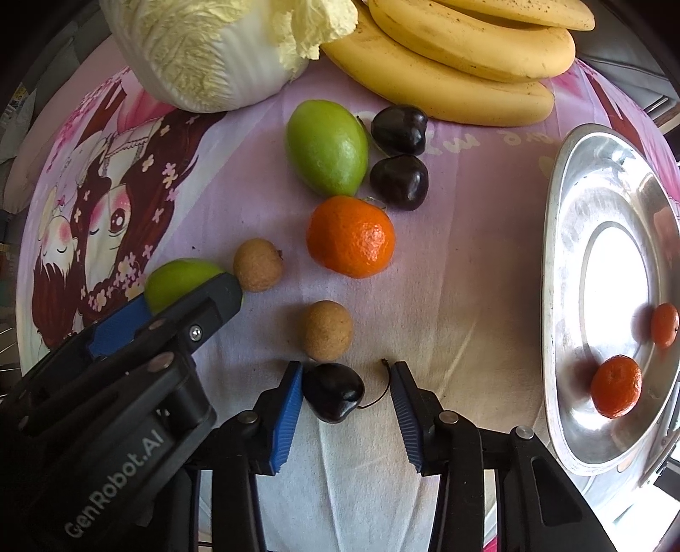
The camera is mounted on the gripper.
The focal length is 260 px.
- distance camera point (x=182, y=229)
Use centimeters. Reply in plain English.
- Around 13.1 centimeters.
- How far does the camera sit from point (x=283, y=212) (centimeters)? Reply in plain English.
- Approximately 12.5 centimeters.
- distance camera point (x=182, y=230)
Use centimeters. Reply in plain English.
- Estimated at 13.1 centimeters.
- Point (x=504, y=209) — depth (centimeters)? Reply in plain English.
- 11.7 centimeters from the camera.
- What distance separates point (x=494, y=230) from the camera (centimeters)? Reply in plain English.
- 11.8 centimeters or so.
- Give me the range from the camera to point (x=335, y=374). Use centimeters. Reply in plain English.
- 11.2 centimeters or so.
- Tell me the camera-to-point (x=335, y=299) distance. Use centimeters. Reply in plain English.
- 12.4 centimeters from the camera.
